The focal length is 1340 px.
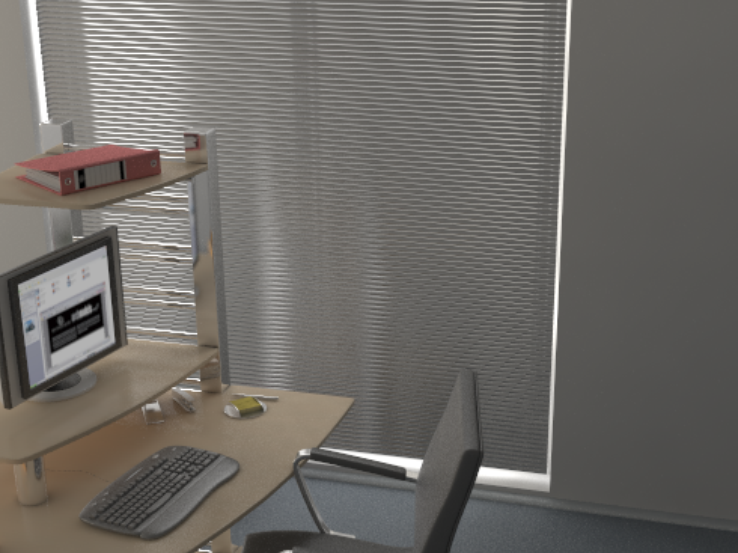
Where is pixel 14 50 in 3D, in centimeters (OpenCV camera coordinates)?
(-131, -83, 498)

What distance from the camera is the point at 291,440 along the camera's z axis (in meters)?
3.88

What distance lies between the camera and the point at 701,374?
183 inches

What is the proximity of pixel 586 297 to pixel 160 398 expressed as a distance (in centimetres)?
153

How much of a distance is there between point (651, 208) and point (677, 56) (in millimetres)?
512

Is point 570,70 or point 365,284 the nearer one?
point 570,70

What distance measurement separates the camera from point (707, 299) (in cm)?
455

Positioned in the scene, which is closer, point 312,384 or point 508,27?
point 508,27

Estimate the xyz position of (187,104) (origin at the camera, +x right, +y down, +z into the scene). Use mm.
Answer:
(-664, -626, 4932)

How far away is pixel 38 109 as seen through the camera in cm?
509

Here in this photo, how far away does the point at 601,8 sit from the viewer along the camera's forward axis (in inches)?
171

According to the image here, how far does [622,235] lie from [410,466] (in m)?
1.28

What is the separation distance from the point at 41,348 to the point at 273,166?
1470mm

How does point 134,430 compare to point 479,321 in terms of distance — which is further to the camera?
point 479,321

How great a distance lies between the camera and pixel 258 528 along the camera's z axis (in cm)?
484

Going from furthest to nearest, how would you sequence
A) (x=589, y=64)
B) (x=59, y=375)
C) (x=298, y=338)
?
(x=298, y=338), (x=589, y=64), (x=59, y=375)

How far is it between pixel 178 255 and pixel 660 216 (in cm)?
183

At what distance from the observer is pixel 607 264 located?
4.61m

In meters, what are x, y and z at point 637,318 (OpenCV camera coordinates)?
(0.94, 0.15, 4.64)

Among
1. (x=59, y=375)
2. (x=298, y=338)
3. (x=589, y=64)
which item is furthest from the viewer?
(x=298, y=338)

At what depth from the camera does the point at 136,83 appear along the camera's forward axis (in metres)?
4.96

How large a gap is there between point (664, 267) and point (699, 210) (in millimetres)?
231

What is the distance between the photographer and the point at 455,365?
4.97 metres
